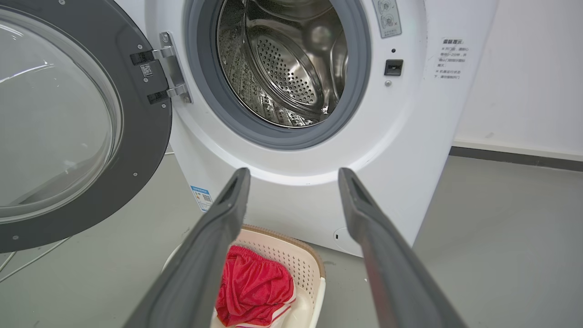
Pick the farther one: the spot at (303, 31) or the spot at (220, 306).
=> the spot at (303, 31)
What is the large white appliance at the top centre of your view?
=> A washing machine
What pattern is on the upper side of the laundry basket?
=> Rows of small holes
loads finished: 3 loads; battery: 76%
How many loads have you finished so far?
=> I have finished 3 loads so far.
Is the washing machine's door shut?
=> No, the washing machine's door is open.
